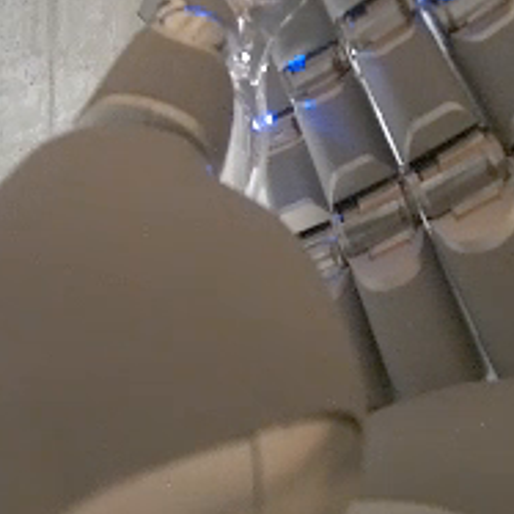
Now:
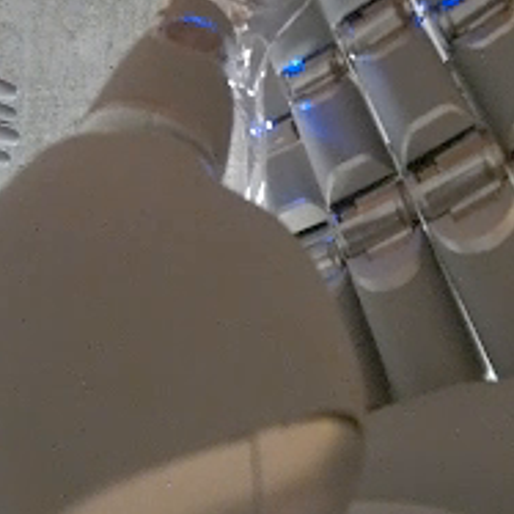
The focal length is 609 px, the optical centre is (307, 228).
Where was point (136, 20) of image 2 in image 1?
out of view
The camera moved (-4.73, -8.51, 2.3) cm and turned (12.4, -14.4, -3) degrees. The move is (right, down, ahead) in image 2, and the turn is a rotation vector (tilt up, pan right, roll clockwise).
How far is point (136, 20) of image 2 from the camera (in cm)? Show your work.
Same point in image 1: out of view, so can't triangulate
Estimated depth ≈ 133.0 cm
